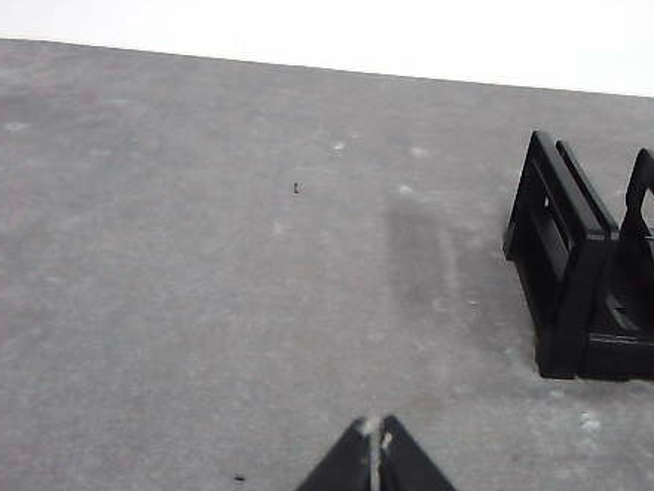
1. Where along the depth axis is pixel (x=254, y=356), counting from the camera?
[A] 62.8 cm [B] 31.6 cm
B
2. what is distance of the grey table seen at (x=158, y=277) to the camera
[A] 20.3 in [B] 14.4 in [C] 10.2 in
B
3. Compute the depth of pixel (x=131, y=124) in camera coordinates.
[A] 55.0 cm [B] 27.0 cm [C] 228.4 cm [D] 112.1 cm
A
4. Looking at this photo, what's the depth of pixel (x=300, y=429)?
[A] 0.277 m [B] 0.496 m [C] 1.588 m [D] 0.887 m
A
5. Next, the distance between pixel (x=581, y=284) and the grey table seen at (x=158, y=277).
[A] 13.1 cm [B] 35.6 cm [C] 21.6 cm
C
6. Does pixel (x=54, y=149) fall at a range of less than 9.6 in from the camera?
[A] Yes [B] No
B
